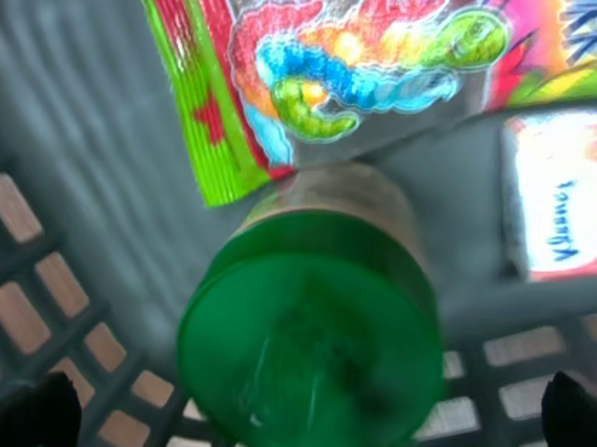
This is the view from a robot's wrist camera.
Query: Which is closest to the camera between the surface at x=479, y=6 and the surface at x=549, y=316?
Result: the surface at x=479, y=6
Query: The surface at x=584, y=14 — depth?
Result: 11.8 centimeters
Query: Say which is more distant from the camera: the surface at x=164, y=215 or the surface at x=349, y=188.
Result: the surface at x=164, y=215
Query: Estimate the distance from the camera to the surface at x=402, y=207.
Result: 15.3 centimeters
